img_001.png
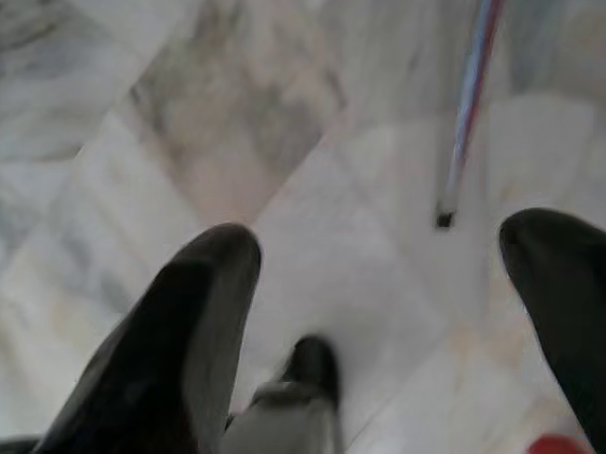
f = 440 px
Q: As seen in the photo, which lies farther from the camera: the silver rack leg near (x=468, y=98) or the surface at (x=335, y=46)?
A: the surface at (x=335, y=46)
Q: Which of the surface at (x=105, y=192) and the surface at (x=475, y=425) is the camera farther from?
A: the surface at (x=105, y=192)
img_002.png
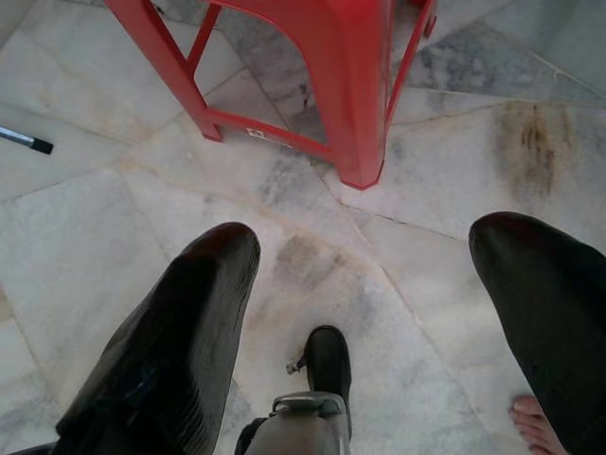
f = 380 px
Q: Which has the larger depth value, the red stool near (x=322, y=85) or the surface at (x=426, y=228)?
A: the surface at (x=426, y=228)
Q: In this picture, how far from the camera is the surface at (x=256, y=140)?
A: 696 mm
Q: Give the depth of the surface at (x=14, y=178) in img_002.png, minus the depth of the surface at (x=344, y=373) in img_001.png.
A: 131 mm
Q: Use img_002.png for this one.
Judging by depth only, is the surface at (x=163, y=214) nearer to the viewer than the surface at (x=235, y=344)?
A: no
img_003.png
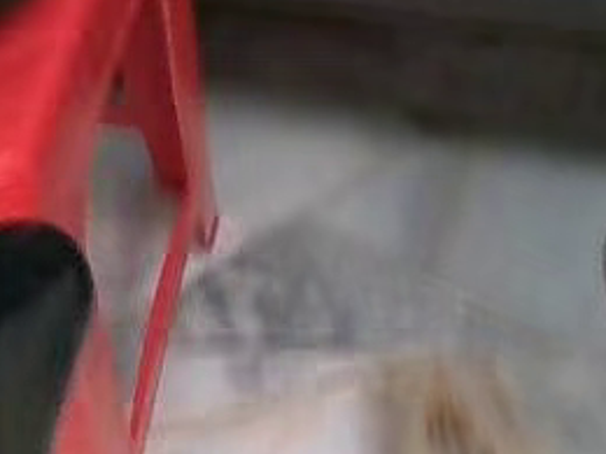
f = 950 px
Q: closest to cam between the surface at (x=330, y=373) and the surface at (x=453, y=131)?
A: the surface at (x=330, y=373)
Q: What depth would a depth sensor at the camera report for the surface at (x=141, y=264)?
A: 797 mm
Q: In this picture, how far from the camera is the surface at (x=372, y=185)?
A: 872 mm
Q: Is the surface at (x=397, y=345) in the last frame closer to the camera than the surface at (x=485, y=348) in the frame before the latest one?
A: no
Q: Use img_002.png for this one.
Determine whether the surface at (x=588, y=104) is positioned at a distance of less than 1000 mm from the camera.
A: yes
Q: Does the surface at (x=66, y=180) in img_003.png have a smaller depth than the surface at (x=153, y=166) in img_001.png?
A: yes
